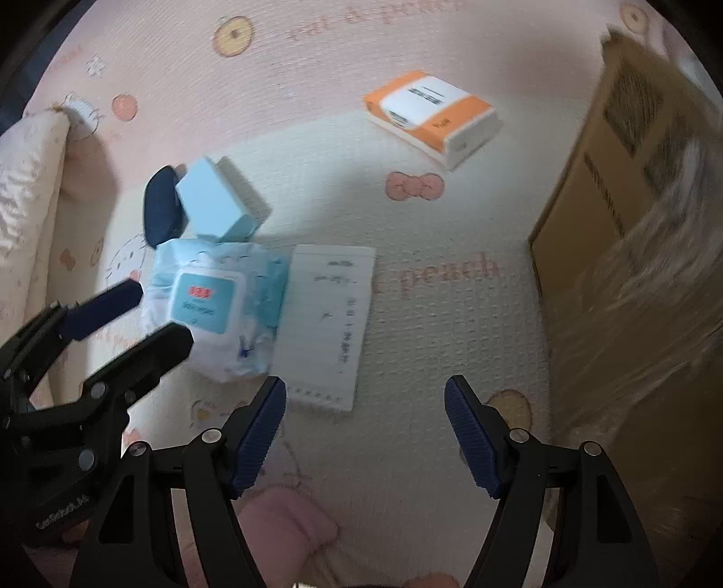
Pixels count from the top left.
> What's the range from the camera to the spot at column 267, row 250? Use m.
0.220 m.
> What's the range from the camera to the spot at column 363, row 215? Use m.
0.232 m.
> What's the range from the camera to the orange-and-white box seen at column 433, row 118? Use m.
0.209 m.
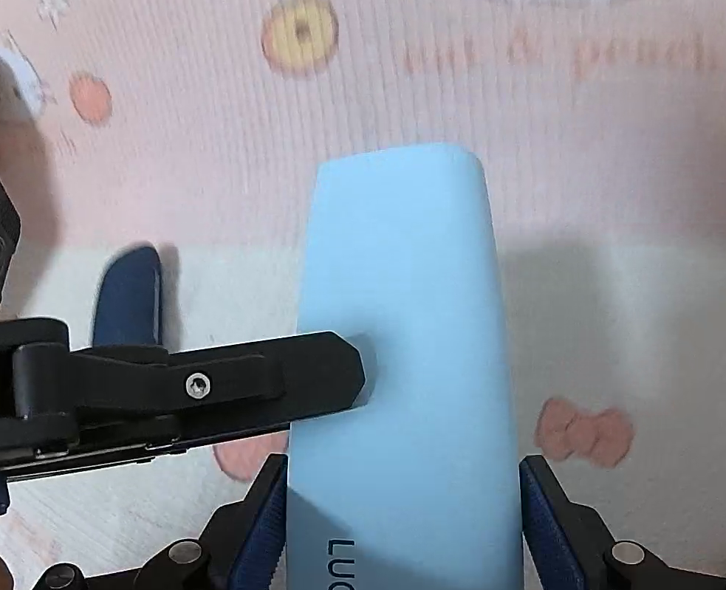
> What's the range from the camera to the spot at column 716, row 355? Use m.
0.226 m.
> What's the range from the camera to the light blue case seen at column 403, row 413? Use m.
0.108 m.
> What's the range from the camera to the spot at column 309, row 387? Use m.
0.104 m.
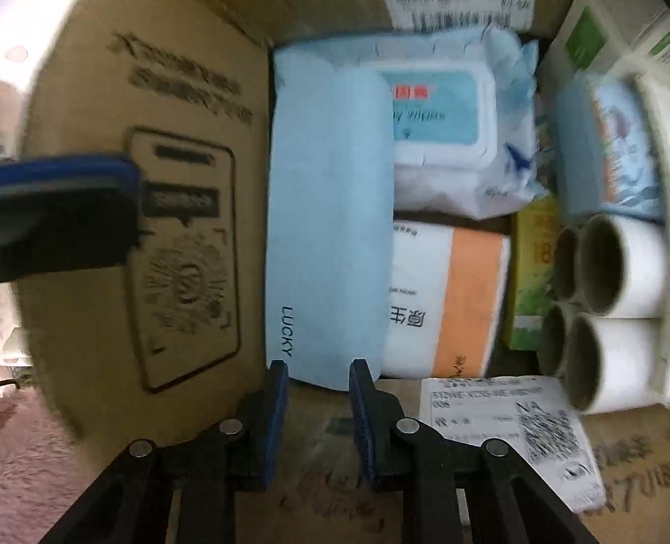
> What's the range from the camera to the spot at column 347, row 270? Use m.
0.136 m.
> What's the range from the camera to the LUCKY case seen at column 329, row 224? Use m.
0.135 m.
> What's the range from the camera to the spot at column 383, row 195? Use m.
0.135 m.
